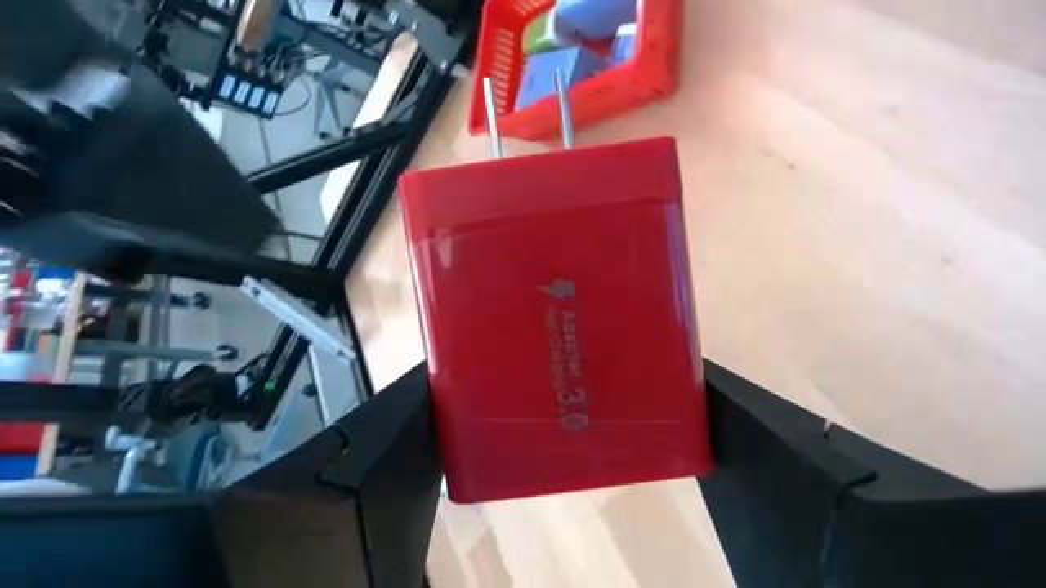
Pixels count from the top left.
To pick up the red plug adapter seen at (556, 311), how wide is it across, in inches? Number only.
1.7
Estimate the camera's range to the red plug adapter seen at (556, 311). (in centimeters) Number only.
8.5
